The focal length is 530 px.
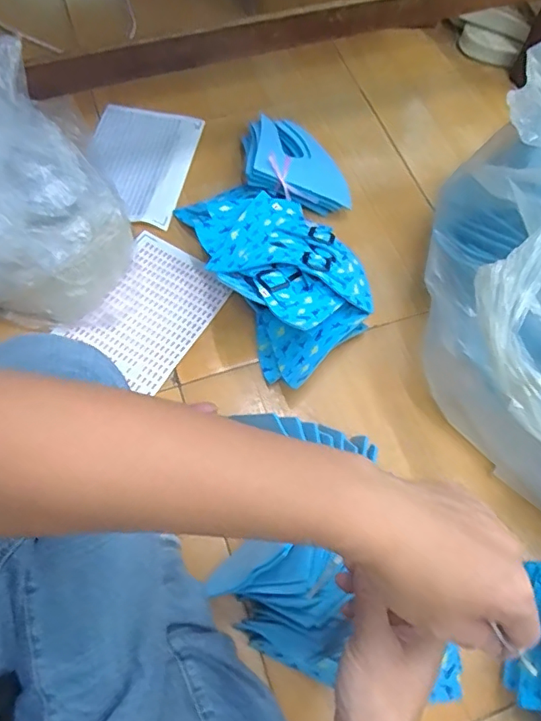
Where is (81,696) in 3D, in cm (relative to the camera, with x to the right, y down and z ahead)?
(-13.7, 24.4, 38.3)

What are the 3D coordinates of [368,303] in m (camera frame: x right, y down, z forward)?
(0.112, -0.065, 0.606)

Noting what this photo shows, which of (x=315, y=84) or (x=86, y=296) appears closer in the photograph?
(x=86, y=296)

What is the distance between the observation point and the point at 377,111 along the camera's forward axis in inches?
32.30

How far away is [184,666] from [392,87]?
839 mm

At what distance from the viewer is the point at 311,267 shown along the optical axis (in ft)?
1.93

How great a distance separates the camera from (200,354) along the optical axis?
0.62m

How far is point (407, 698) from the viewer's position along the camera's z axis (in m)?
0.31

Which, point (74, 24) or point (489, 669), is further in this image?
point (74, 24)

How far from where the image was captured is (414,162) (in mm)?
788

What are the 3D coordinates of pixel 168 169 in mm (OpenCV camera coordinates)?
(-141, -265, 732)

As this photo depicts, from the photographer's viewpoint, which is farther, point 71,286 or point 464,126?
point 464,126

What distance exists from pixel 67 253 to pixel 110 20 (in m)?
0.57

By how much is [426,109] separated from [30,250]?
636 millimetres

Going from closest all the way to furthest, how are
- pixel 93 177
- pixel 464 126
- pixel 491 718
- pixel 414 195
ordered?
pixel 491 718, pixel 93 177, pixel 414 195, pixel 464 126

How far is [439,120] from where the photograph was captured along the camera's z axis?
83.3cm

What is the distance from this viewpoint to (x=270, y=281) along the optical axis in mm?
571

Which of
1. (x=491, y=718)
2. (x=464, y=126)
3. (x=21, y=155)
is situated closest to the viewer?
(x=491, y=718)

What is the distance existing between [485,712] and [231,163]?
0.70 m

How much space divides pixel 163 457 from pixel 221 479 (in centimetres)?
2.7

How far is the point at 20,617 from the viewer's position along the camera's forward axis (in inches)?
14.74

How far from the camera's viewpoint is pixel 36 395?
0.21 meters

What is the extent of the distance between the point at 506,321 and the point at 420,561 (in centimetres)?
23.5
